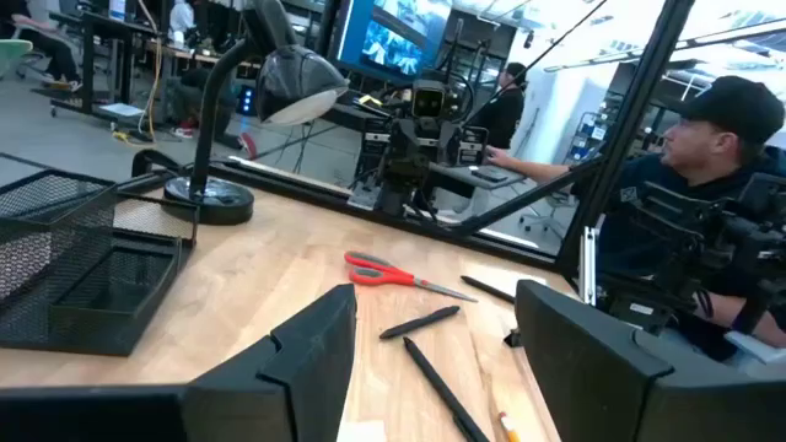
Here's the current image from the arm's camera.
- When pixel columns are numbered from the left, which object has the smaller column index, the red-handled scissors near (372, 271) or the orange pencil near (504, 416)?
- The red-handled scissors
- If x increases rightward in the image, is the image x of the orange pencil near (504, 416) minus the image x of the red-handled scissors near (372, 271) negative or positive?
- Positive
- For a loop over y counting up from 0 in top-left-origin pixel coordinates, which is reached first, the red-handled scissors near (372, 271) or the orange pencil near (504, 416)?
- The red-handled scissors
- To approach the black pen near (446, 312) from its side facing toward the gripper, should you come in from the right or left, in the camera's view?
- Left
